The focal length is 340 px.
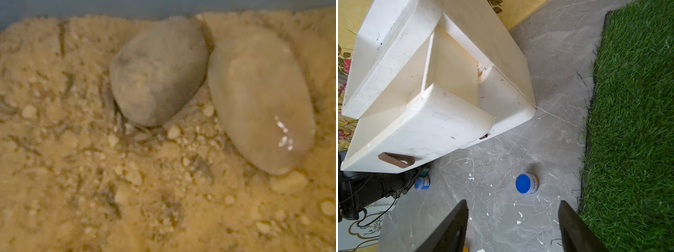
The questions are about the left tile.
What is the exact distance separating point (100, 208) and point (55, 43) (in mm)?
42

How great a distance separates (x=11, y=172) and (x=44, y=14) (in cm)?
4.0

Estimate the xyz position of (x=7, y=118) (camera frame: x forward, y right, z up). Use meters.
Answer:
(0.086, -0.039, 0.001)

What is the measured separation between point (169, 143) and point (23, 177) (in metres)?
0.036

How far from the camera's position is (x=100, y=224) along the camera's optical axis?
0.263 ft

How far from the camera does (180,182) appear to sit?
0.084m

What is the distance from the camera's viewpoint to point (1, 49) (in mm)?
92

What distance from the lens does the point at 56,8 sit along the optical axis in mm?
94

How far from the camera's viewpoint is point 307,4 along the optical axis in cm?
9.5

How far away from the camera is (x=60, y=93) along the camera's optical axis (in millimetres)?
89

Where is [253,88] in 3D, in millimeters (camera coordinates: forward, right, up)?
(80, 20, 8)

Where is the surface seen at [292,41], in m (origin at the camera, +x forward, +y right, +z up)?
(0.093, 0.033, 0.020)

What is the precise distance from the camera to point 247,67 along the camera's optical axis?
8.1 centimetres

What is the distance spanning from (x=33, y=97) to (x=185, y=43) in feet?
0.130

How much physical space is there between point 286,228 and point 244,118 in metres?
0.026

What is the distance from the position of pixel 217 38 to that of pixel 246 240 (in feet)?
0.160

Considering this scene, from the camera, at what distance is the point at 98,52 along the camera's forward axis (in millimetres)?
94

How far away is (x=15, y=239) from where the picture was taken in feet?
0.249
